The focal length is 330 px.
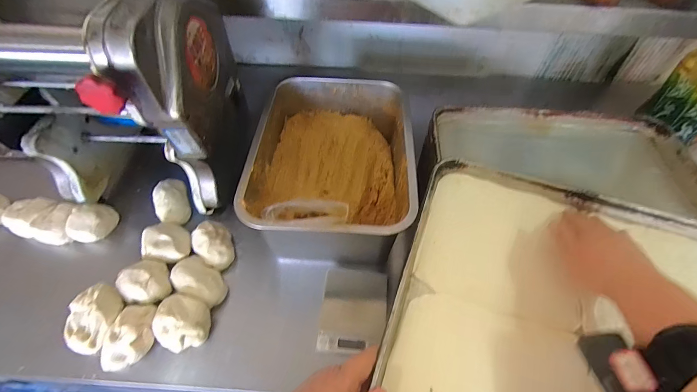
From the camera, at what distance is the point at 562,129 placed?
59.3cm

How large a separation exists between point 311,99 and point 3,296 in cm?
88.2

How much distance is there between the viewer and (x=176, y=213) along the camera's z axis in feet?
2.017

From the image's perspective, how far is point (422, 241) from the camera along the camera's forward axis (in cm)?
40.9

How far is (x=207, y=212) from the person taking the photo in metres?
0.615

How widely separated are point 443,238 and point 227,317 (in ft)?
1.183

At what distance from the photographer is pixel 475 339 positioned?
34.1 centimetres

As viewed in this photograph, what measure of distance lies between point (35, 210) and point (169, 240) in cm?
24.6

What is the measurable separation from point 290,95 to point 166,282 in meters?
0.409

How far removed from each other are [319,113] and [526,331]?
0.547 metres

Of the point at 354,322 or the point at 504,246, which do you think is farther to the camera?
the point at 354,322

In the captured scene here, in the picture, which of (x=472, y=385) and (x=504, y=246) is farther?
(x=504, y=246)

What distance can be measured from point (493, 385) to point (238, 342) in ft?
1.179

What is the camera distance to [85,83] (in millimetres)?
343

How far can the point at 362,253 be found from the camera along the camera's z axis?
58.0 centimetres

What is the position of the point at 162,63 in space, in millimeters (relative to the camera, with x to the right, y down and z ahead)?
(-225, -160, 394)

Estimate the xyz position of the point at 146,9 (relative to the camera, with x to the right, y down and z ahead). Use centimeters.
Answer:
(-23.1, -21.4, 37.4)

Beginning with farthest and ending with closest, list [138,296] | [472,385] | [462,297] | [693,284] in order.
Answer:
[138,296] → [693,284] → [462,297] → [472,385]

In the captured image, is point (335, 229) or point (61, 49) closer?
point (335, 229)

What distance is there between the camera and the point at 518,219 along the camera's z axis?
17.17 inches

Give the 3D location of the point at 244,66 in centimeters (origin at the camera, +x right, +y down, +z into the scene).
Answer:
(-31.2, -39.0, 98.1)

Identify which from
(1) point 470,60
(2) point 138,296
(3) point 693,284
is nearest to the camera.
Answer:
(3) point 693,284

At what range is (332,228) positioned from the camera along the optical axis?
453 millimetres
